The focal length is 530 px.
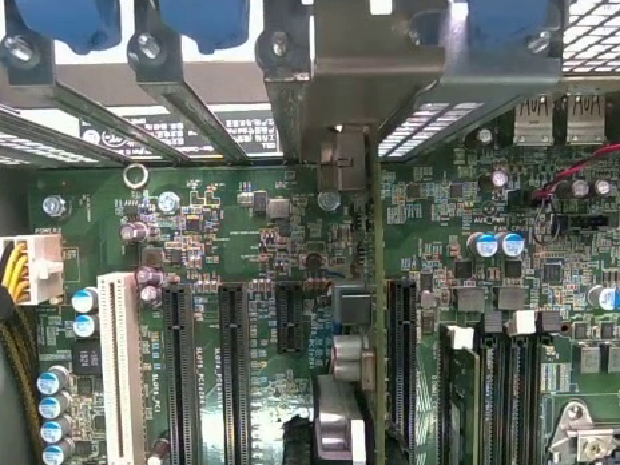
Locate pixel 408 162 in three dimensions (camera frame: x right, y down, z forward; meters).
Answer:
(0.036, -0.025, 0.193)

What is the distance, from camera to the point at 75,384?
191mm

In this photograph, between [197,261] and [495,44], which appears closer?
[495,44]

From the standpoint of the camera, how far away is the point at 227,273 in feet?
0.633

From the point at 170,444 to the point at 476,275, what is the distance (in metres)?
0.130

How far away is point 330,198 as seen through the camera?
0.191 meters

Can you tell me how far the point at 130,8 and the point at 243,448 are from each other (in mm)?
160

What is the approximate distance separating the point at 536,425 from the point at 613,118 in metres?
0.113

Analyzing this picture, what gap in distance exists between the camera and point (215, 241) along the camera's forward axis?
193mm

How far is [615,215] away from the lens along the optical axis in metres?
0.192

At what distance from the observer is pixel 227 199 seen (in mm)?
193

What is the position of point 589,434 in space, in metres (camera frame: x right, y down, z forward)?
(0.106, 0.077, 0.193)

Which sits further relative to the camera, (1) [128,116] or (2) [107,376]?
(2) [107,376]

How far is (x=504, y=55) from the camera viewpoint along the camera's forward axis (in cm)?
8.4

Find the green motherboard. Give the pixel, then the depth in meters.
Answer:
[283,281], 0.192 meters

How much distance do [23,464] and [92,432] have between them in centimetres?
2.6

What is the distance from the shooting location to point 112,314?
0.181 metres

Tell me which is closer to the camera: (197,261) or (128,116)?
(128,116)
